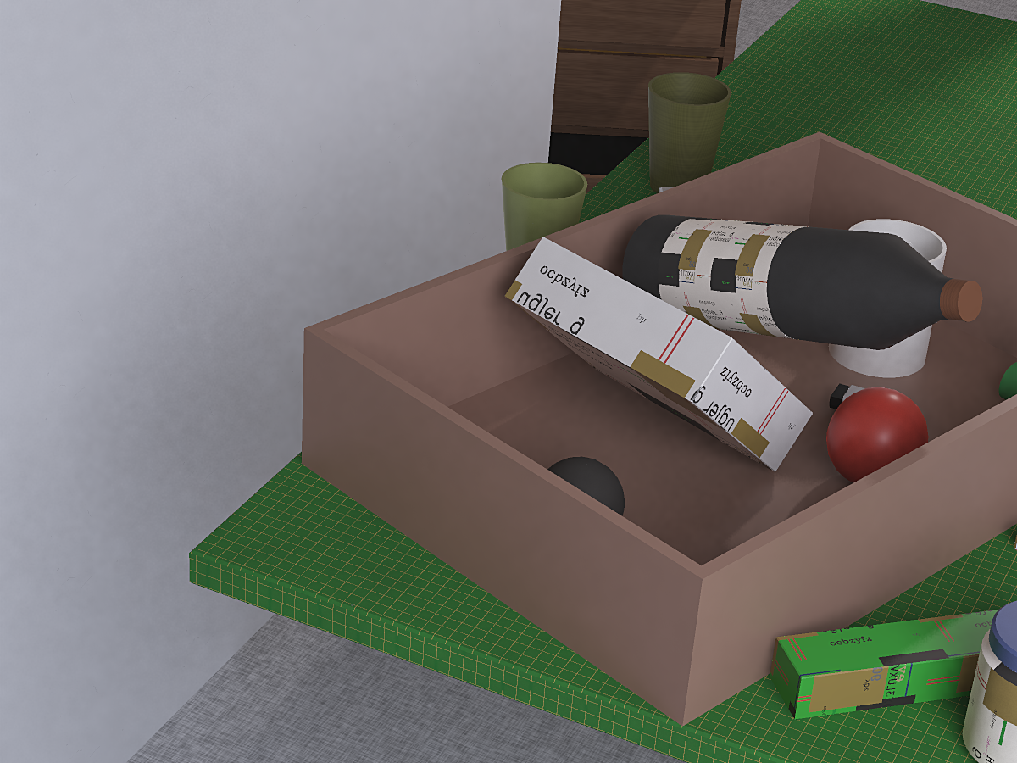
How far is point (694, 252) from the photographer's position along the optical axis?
5.675 feet

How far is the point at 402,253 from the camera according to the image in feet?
8.650

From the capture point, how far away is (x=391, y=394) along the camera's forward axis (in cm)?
156.9

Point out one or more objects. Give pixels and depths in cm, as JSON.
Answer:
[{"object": "cup", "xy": [540, 201], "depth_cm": 189.7}]

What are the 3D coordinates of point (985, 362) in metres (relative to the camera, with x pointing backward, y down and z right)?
(-1.884, -0.016, 0.411)

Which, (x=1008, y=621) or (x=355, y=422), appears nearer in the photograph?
(x=1008, y=621)

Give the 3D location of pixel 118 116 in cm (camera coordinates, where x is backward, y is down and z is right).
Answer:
(-198.4, -24.0, -35.4)

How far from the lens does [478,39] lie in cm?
266.6

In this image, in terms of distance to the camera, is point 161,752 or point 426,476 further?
point 161,752

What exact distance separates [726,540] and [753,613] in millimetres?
184

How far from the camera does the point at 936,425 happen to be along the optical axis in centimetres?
178.9

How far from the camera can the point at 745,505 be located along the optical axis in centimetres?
166.9

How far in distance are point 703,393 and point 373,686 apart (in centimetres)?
100.3

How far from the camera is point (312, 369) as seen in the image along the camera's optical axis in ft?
5.357

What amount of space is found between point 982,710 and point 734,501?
0.319m

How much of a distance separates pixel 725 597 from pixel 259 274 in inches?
40.26

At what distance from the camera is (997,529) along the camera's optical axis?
65.29 inches

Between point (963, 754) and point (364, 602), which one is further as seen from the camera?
point (364, 602)
